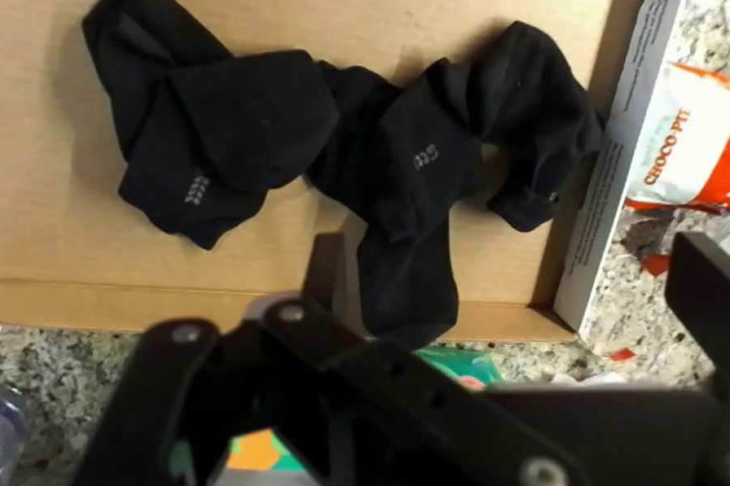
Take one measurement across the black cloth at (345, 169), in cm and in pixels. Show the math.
Real span ~ 26.4 cm
Opposite edges: (118, 140), (557, 197)
Span in the image = sqrt((557 - 118)**2 + (197 - 140)**2) = 443 px
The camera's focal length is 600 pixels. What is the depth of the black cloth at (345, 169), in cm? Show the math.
Distance from the camera = focal length * real span / span in the image = 600 * 26.4 / 443 = 35.8 cm
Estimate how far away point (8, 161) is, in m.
0.339
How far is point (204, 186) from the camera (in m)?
0.335
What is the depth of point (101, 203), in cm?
35.7
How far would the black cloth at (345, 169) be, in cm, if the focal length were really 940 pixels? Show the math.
Distance from the camera = focal length * real span / span in the image = 940 * 26.4 / 443 = 56.0 cm
